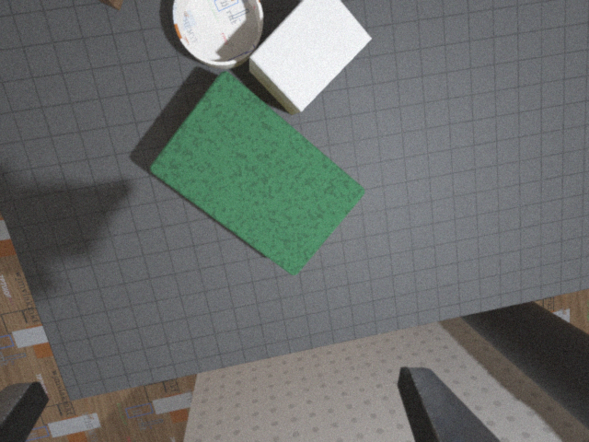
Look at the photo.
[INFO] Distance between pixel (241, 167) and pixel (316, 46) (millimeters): 80
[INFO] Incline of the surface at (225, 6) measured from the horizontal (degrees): 0
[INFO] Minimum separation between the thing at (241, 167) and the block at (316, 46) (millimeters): 9
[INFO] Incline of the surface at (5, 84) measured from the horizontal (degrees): 0
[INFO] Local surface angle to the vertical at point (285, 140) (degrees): 90
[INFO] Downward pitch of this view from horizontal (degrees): 75
